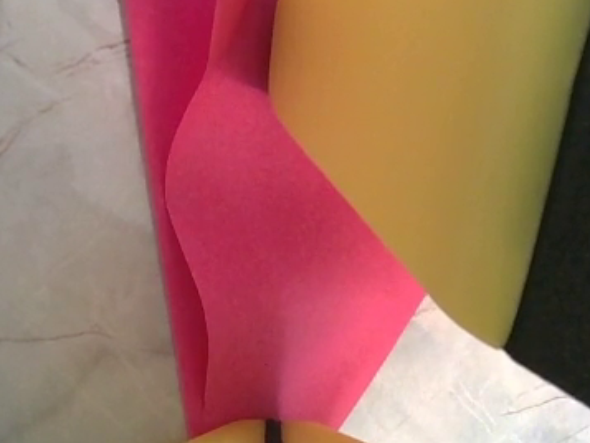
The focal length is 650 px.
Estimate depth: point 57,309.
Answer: About 71 mm.
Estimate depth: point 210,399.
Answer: About 86 mm.
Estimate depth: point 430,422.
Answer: About 116 mm.
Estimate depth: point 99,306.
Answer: About 74 mm.
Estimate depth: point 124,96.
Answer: About 68 mm.
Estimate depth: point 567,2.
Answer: About 42 mm.
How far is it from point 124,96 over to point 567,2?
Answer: About 44 mm.
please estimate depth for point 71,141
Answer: About 66 mm.
